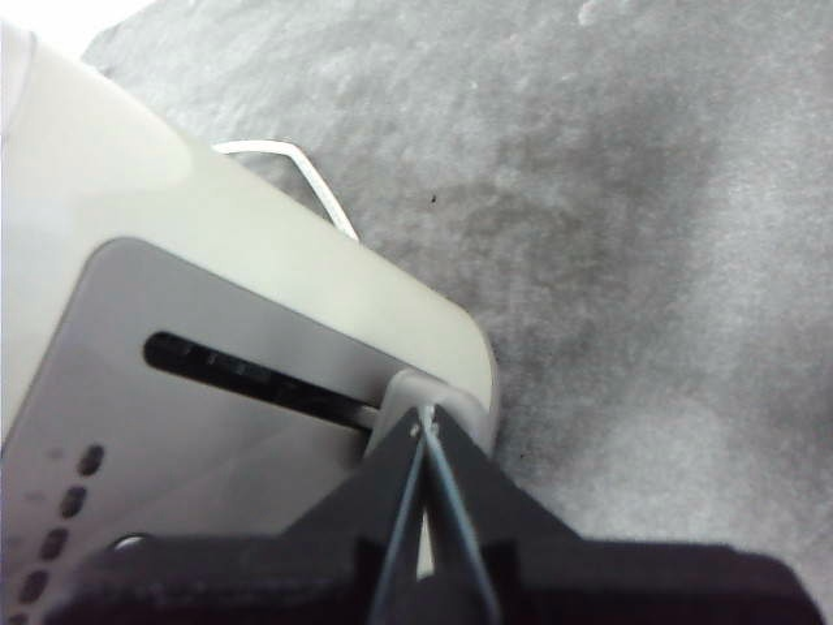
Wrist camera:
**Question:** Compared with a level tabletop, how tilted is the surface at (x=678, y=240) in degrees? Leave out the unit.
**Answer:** 0

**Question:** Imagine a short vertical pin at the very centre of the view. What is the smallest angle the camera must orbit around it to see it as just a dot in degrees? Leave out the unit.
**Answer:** 45

